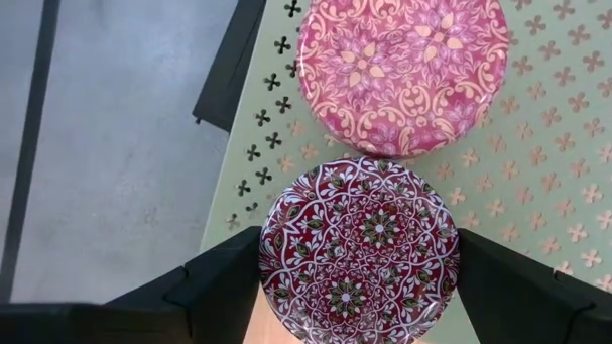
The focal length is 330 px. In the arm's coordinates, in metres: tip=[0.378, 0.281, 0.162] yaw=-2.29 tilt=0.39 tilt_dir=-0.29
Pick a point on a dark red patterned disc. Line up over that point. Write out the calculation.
Dark red patterned disc: at (359, 256)
Going straight down, the gripper lands at: (355, 241)
Gap right in the picture ≈ 0.002 m
Gap up in the picture ≈ -0.001 m
Picture right, in the arm's axes = (cos(yaw), sin(yaw)) = (cos(-2.29), sin(-2.29)) = (-0.659, -0.752)
Picture up, in the arm's axes = (-sin(yaw), cos(yaw)) = (0.752, -0.659)
Move = gap right × picture right + gap up × picture up = 0.002 × (-0.659, -0.752) + (-0.001) × (0.752, -0.659) = (-0.002, -0.001) m
Target = tip + move = (0.378, 0.281) + (-0.002, -0.001) = (0.376, 0.280) m
Distance to move = √((-0.002)² + (-0.001)²) = 0.002 m
Already lined up (within 0.02 m)? 0.002 < 0.02, so yes
